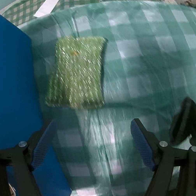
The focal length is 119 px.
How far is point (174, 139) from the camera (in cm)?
11.1
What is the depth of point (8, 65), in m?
0.118
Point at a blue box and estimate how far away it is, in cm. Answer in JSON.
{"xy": [5, 73], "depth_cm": 11.1}
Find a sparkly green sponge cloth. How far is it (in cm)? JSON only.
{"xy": [77, 72], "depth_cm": 16.3}
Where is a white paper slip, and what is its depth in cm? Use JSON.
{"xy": [47, 6], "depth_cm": 56.9}
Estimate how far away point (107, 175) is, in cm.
15.8
